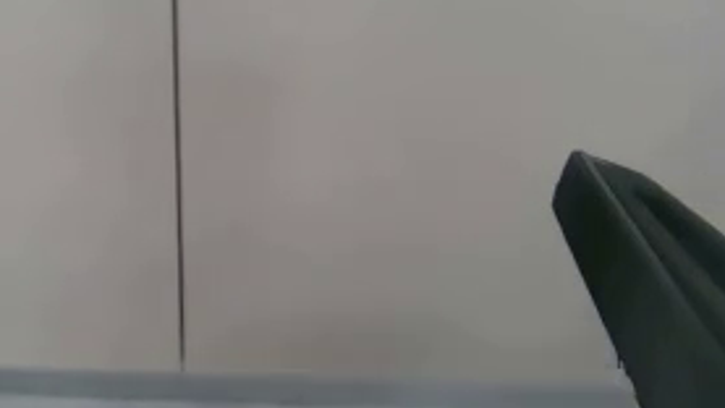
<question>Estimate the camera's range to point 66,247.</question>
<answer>25.5 inches</answer>
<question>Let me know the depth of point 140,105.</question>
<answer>22.4 inches</answer>
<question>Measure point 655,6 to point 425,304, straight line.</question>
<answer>11.7 inches</answer>
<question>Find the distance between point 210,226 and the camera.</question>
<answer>25.7 inches</answer>
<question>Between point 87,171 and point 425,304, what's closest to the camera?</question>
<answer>Point 87,171</answer>
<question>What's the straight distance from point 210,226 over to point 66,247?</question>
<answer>4.6 inches</answer>
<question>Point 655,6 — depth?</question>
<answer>22.5 inches</answer>
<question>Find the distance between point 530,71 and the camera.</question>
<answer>23.4 inches</answer>
